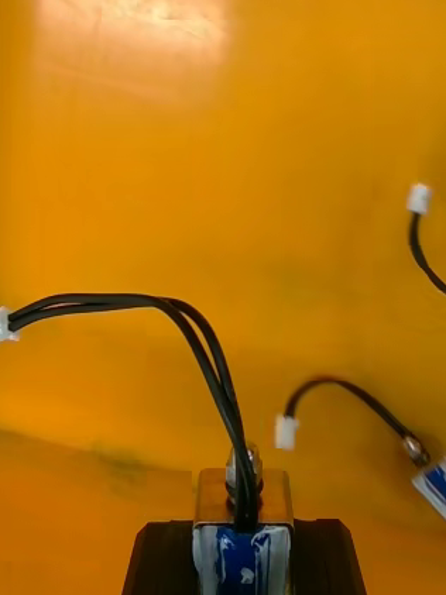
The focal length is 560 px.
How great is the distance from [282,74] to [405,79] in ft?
0.118

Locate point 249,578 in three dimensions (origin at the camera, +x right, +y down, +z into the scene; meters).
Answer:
(0.004, 0.045, 0.090)

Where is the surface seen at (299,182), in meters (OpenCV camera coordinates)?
(0.024, -0.036, 0.171)

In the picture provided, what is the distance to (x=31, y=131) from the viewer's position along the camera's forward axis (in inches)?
6.75

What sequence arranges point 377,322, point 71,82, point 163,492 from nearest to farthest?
point 71,82 < point 377,322 < point 163,492

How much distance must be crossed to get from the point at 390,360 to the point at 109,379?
9.9 centimetres

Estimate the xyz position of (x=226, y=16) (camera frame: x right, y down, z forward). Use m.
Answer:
(0.001, -0.081, 0.155)

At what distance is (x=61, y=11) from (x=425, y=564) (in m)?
0.221

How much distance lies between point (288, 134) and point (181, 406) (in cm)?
10.3

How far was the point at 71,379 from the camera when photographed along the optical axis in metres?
0.203

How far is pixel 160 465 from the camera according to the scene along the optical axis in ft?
0.699

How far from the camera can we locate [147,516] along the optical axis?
0.639ft

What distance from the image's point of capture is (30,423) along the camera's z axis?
0.692 feet

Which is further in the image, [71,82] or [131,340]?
[131,340]

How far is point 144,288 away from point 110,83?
6.5 centimetres

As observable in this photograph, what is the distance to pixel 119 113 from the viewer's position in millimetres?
167

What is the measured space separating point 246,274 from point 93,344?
60 millimetres

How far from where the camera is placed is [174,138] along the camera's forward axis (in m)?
0.169

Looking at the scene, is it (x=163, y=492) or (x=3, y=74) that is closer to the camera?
(x=3, y=74)

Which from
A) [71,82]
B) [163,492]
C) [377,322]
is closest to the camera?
[71,82]

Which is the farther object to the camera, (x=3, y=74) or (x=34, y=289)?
(x=34, y=289)

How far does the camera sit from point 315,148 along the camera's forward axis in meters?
0.166

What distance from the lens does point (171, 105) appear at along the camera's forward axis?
0.165 m
